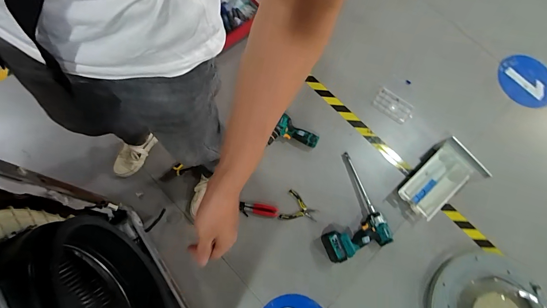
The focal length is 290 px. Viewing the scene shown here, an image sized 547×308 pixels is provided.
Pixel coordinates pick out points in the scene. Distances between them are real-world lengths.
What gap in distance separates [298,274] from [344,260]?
16.6 cm

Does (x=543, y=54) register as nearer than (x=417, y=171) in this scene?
No

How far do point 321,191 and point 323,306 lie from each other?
1.353 ft

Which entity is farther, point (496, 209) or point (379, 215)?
point (496, 209)

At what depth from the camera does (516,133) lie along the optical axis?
1.254 meters

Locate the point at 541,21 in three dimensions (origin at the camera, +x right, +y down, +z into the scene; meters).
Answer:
(1.282, -0.628, 1.425)

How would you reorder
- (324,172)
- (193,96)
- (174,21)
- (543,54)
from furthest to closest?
(543,54), (324,172), (193,96), (174,21)

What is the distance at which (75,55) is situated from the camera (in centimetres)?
33.3

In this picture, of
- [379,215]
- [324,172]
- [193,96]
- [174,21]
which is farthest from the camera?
[324,172]

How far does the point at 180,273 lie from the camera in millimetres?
982

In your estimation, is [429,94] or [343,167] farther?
[429,94]

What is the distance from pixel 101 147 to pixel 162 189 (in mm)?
314

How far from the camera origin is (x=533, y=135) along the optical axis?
1.236 meters

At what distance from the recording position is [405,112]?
1288 millimetres

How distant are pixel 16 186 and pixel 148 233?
52.9 centimetres

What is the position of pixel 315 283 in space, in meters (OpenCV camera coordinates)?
(0.145, 0.455, 0.983)

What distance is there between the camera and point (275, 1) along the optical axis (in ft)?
0.935

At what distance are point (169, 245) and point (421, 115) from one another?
118.0 cm

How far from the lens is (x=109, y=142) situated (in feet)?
3.875

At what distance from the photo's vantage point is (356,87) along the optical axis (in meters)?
1.320

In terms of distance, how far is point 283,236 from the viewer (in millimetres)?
1070

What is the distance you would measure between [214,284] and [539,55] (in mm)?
1672

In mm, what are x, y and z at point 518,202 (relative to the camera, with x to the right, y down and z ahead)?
(985, 198, 1157)
